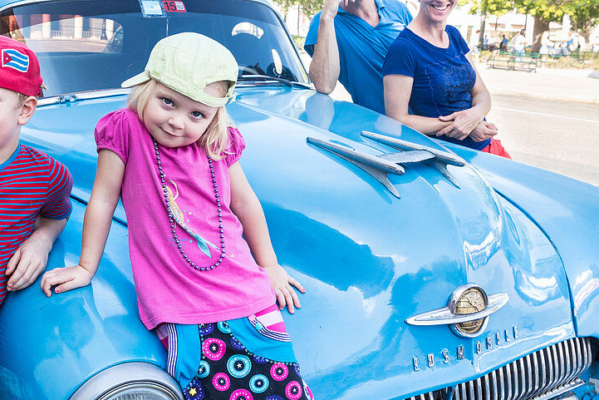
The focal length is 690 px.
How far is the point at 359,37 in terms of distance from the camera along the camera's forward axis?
12.3 ft

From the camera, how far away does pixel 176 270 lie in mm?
1707

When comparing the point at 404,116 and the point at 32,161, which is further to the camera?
the point at 404,116

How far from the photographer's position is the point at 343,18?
12.5ft

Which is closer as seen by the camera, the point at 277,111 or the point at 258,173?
the point at 258,173

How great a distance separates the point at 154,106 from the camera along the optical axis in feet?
5.75

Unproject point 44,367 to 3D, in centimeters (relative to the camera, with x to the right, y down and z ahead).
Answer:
(-56, 36, 149)

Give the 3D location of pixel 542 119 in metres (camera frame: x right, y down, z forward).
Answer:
(4.42, -1.47, 12.82)

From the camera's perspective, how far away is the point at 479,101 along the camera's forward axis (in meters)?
3.51

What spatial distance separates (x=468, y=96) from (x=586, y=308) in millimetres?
1553

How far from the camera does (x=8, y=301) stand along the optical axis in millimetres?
1750

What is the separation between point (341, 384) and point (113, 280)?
638mm

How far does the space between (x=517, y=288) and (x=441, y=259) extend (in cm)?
31

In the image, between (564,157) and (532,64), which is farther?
(532,64)

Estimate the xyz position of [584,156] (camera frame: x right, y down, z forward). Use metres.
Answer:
(3.55, -0.54, 8.83)

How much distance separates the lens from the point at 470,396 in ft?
6.49

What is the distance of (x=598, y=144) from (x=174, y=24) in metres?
8.32

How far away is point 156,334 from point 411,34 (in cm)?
219

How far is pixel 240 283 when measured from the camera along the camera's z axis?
1.75 metres

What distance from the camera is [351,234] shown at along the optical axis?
202 centimetres

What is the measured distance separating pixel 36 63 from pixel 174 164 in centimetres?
49

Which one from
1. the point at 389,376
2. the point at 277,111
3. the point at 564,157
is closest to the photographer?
the point at 389,376

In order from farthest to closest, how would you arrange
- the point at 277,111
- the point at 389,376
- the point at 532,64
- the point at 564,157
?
the point at 532,64
the point at 564,157
the point at 277,111
the point at 389,376
